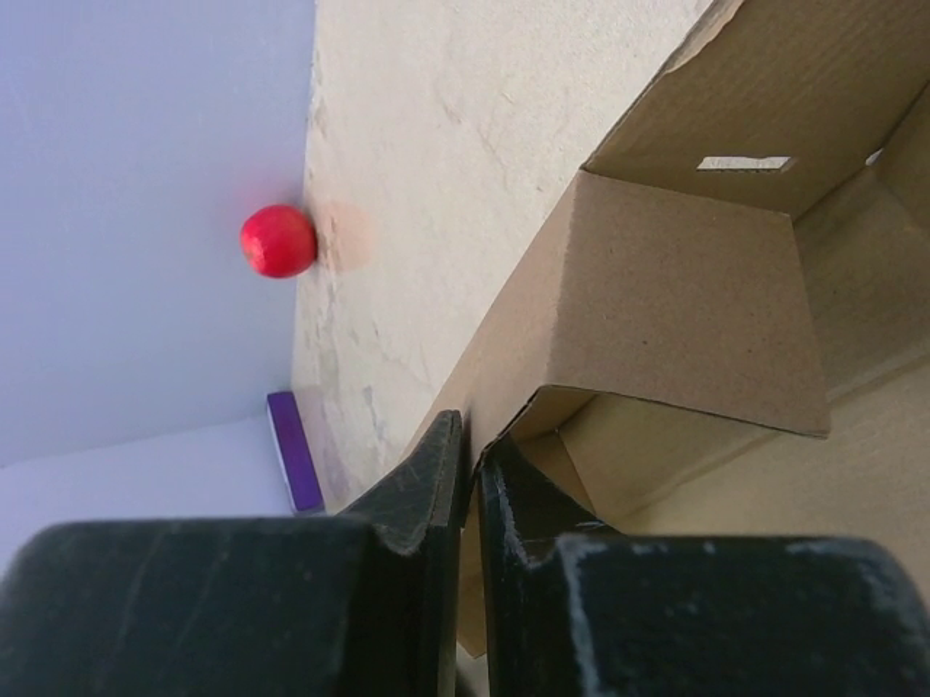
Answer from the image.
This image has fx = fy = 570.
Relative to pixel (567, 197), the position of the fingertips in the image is lower.
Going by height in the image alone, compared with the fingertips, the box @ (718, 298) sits higher.
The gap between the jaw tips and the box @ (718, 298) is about 0.071 metres.
